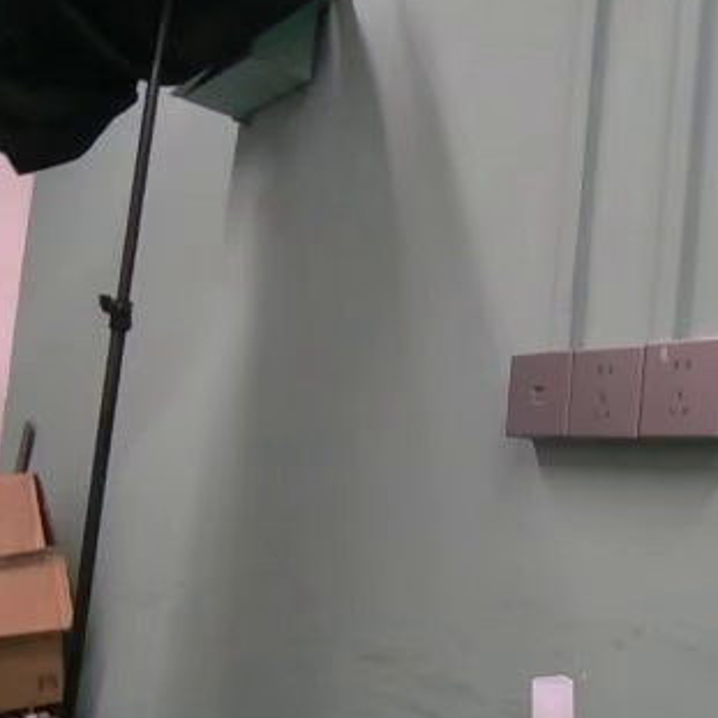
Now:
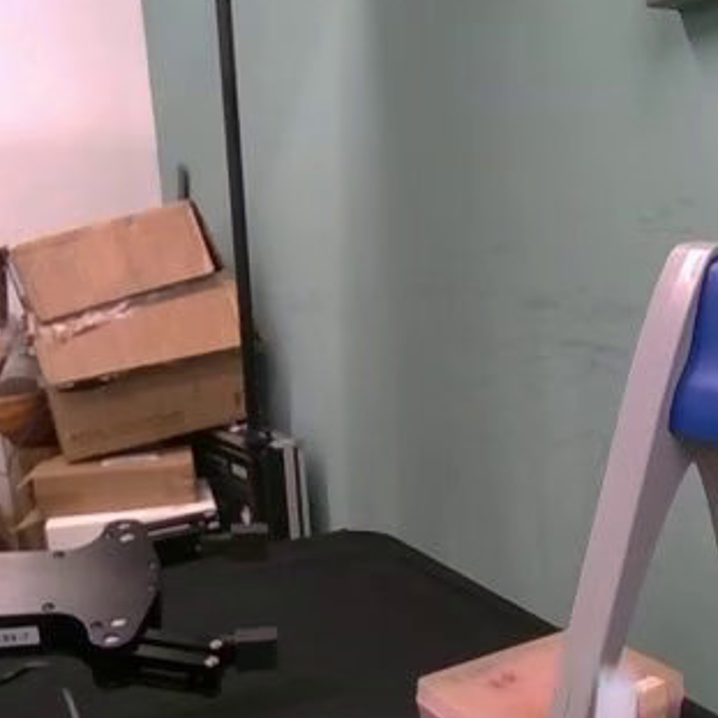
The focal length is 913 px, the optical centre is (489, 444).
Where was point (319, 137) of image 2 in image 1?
[181, 442]
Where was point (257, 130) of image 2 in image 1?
[118, 416]
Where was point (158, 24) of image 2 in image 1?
[34, 288]
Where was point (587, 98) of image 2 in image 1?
[445, 487]
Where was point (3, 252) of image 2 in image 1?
out of view
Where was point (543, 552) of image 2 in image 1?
out of view
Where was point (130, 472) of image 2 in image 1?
out of view
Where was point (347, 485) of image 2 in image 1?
out of view
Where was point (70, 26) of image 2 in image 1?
out of view
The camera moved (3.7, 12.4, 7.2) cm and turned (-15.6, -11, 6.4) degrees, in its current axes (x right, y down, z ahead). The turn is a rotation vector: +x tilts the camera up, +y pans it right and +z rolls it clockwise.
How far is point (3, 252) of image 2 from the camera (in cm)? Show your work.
Same point in image 1: out of view, so can't triangulate
Depth by eye ~ 168.6 cm
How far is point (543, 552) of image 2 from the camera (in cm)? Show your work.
Same point in image 1: out of view, so can't triangulate
Depth by eye ~ 115.3 cm
